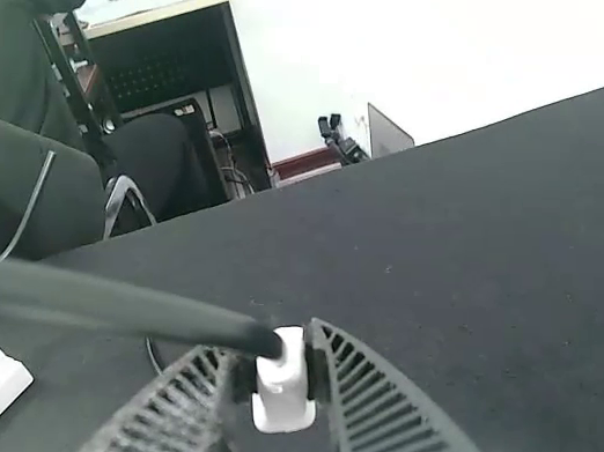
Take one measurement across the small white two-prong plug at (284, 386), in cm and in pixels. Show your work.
Actual size: about 2.5 cm
Edges: (284, 327), (284, 432)
Apparent size = 432 - 327 = 105 px
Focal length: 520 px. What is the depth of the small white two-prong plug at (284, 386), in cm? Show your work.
Depth = focal length * actual size / apparent size = 520 * 2.5 / 105 = 12.4 cm
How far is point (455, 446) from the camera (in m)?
0.09
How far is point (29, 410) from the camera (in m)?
0.34
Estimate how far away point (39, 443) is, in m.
0.31
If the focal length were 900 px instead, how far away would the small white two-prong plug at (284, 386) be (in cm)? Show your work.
Depth = focal length * actual size / apparent size = 900 * 2.5 / 105 = 21.4 cm
